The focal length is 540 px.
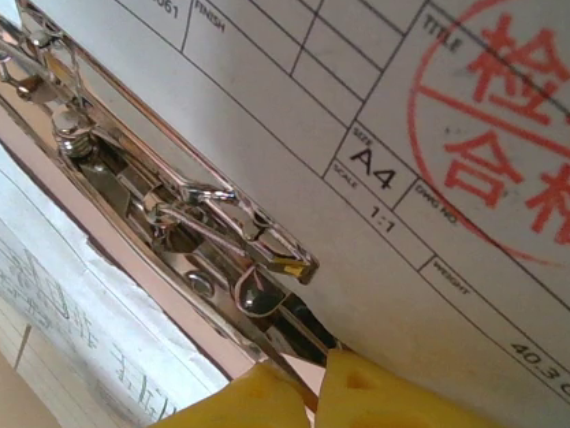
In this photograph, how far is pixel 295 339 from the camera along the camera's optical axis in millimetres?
95

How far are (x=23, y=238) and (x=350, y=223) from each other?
0.560 ft

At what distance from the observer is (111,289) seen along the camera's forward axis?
160 mm

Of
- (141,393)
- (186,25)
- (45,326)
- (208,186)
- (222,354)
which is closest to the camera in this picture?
(186,25)

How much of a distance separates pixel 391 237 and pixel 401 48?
24 mm

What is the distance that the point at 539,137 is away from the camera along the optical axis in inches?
1.78

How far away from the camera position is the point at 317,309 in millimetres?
87

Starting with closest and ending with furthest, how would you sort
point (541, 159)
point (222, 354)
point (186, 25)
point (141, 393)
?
point (541, 159), point (186, 25), point (222, 354), point (141, 393)

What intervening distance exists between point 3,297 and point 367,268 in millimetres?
351

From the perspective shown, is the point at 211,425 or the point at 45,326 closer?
the point at 211,425

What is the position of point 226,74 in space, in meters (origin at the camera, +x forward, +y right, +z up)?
(0.068, -0.007, 0.018)

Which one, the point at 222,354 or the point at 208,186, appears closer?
the point at 208,186

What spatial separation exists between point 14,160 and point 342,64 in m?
0.131

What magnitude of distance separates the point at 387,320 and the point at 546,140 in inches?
1.50

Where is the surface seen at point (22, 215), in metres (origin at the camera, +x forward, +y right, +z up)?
(0.182, -0.087, 0.000)

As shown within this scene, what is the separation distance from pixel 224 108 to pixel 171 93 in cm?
1.1

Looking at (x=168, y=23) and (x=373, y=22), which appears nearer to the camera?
(x=373, y=22)

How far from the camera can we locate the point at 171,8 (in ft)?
0.220

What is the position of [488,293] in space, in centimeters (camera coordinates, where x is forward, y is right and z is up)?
(6.0, 2.3, -0.9)

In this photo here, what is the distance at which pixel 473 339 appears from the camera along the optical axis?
2.59 inches

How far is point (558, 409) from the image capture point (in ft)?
0.207

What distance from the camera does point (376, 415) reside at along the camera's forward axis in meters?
0.071

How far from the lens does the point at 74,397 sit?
40.6 cm
